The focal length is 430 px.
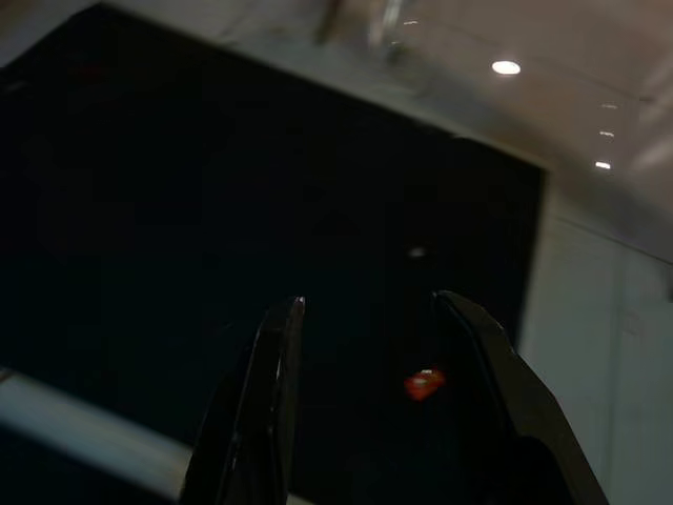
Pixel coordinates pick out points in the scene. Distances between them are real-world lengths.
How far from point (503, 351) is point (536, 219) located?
94.5 cm

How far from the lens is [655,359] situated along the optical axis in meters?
0.834

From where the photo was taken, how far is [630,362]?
824 millimetres

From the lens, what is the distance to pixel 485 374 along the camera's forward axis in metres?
0.077

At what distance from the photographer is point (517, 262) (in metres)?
0.874

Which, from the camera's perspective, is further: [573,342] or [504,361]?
[573,342]

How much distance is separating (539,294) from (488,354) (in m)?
0.862

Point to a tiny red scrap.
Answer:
[423,384]

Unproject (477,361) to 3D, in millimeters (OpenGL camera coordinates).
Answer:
(27, -21, -80)

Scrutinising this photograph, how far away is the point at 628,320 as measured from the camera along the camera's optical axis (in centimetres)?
85.9

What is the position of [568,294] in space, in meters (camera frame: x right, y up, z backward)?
(0.469, -0.095, -0.862)

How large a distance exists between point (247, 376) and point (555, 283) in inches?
36.06

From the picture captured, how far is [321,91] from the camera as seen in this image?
1.009 m

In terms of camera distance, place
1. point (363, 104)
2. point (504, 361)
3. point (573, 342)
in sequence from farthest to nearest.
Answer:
1. point (363, 104)
2. point (573, 342)
3. point (504, 361)

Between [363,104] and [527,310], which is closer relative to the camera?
[527,310]

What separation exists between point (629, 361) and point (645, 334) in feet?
0.245

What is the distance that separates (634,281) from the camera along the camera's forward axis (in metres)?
0.900

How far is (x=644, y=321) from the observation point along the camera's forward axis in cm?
86.3
